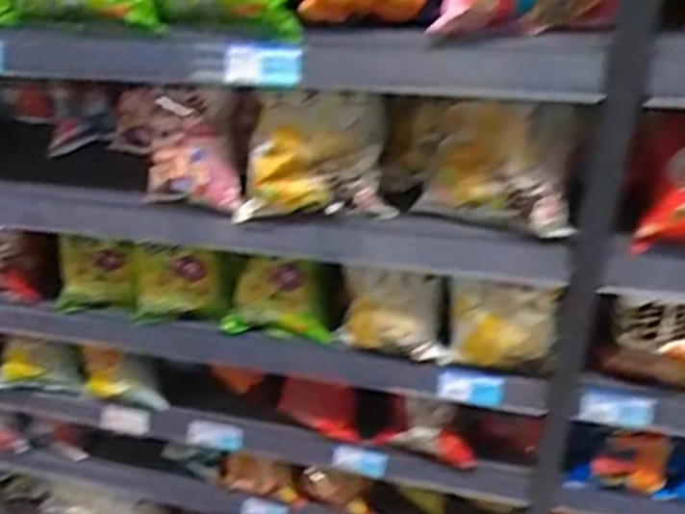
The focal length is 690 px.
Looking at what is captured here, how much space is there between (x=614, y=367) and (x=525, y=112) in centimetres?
34.5

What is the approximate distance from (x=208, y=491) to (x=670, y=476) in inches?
32.45

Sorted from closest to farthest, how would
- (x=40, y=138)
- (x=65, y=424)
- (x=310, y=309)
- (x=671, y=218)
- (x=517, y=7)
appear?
1. (x=517, y=7)
2. (x=671, y=218)
3. (x=310, y=309)
4. (x=40, y=138)
5. (x=65, y=424)

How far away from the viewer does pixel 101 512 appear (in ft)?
4.83

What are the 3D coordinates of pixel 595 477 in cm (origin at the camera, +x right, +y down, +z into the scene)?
(36.3, 31.8, 99.0)

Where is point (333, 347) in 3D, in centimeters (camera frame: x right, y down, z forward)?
(-1.3, 13.0, 98.1)

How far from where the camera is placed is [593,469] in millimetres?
980

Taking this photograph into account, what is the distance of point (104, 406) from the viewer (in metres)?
1.25

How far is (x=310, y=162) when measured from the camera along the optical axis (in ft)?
2.55

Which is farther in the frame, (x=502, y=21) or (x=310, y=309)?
(x=310, y=309)

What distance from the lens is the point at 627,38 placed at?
1.940 feet

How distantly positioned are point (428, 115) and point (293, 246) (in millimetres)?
241

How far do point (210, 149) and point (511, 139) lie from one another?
347 millimetres

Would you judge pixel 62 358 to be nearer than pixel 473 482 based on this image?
No

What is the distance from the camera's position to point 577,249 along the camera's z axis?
0.76m

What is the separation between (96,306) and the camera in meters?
1.10

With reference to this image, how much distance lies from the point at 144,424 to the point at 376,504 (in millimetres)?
441

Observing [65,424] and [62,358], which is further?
[65,424]

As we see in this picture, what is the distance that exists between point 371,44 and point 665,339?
462mm

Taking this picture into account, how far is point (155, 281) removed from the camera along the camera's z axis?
1033 millimetres

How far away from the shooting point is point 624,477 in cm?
97.8

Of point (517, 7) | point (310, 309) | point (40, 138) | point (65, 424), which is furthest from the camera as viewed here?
point (65, 424)

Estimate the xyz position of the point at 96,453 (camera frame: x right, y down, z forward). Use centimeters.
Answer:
(-51.1, 40.9, 142.9)
